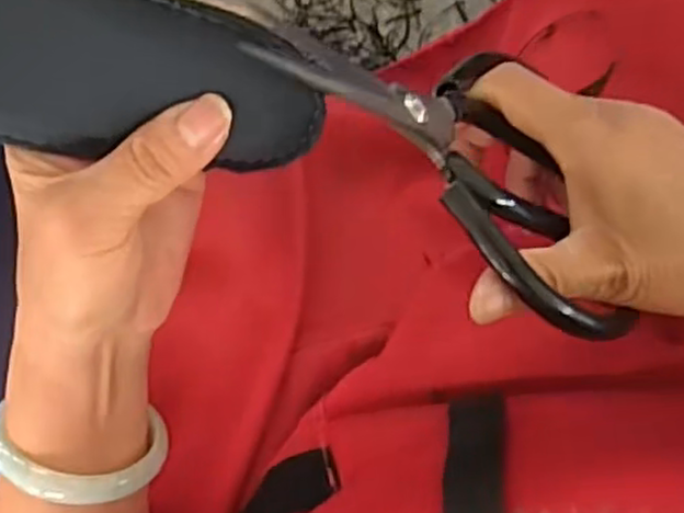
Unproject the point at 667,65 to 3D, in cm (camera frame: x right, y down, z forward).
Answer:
(15.1, -8.9, 36.7)

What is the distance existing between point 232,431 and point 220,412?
0.036ft

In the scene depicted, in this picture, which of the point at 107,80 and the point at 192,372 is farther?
the point at 192,372

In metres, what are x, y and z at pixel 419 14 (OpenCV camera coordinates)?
(0.078, -0.244, 0.800)

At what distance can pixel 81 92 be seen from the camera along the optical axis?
263mm

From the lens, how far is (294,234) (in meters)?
0.457

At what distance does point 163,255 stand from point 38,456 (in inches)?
3.59

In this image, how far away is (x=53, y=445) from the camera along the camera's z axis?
0.308 m

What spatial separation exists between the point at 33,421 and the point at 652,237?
23.6 centimetres

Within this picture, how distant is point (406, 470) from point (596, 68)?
0.216 m

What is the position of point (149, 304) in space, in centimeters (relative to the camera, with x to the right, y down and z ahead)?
(-7.3, 1.8, 30.3)

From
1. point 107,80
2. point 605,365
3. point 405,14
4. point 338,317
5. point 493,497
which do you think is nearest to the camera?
point 107,80

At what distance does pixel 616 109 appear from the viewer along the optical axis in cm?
28.1

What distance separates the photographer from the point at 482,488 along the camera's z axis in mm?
309

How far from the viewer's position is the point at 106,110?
0.265 m

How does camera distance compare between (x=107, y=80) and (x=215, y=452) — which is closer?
(x=107, y=80)

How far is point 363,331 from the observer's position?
425mm

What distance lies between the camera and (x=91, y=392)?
0.306m

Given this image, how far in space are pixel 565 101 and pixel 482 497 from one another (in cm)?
15.3

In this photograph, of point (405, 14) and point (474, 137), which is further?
point (405, 14)

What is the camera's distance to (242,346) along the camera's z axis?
40.4 centimetres

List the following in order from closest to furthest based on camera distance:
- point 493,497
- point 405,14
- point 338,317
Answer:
point 493,497, point 338,317, point 405,14

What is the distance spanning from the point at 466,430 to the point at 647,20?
20.7 cm
